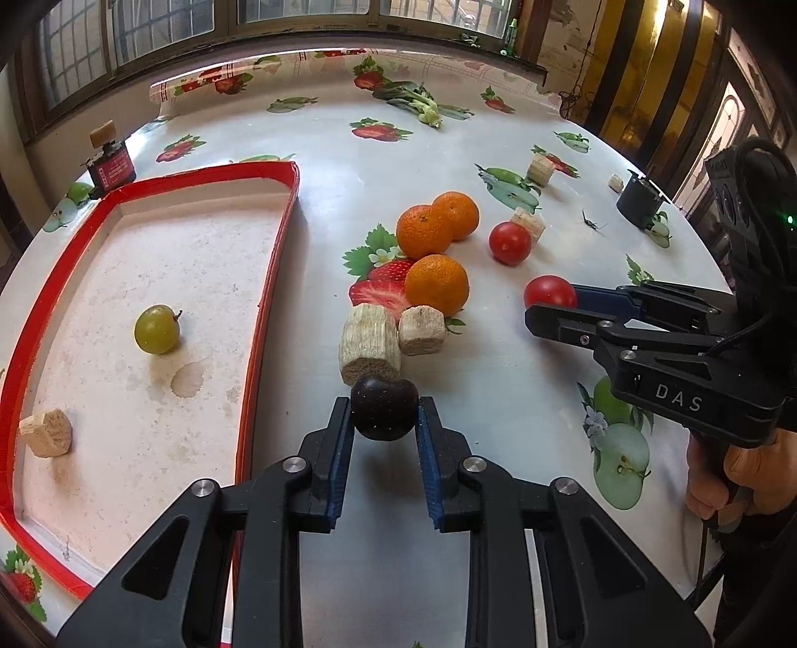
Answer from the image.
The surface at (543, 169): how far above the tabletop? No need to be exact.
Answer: Approximately 23 millimetres.
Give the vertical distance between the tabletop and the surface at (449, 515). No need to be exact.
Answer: Approximately 64 millimetres.
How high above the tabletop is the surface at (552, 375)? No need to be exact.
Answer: Approximately 0 millimetres.
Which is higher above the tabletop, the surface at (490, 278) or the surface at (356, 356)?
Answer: The surface at (356, 356).
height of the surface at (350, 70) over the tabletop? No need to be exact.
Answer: Approximately 39 millimetres.
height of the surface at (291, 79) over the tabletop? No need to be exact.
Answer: Approximately 26 millimetres.
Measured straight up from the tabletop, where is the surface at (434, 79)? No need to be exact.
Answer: Approximately 33 millimetres.
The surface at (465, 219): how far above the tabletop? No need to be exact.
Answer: Approximately 22 millimetres.
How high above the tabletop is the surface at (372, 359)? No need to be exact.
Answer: Approximately 23 millimetres.
